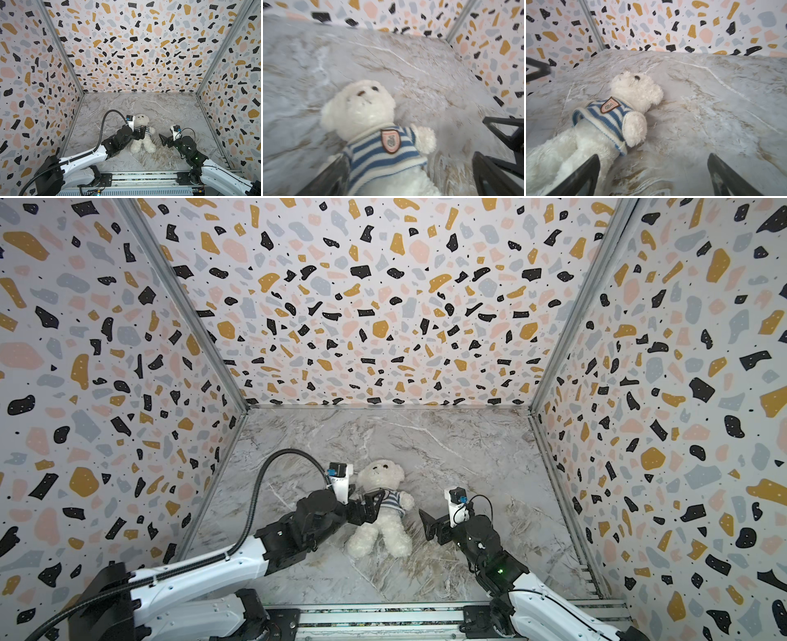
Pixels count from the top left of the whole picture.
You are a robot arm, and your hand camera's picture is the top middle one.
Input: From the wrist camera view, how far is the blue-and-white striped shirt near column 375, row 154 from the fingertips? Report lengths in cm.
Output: It measures 10.5cm.
